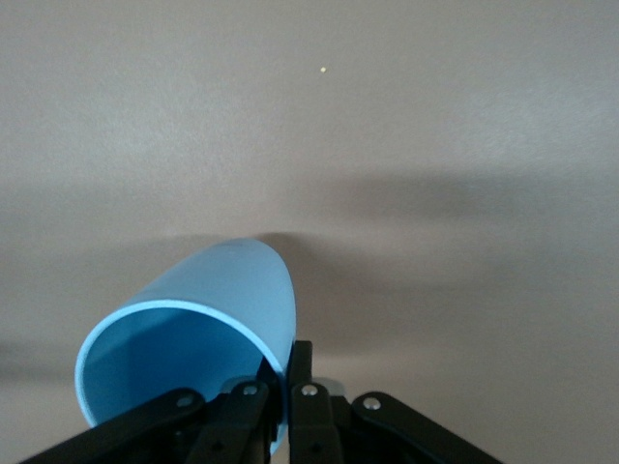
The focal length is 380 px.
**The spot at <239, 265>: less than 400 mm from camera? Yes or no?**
Yes.

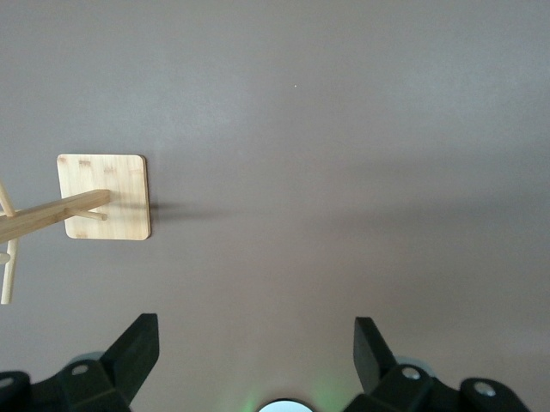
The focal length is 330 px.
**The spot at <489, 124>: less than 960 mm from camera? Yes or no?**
Yes.

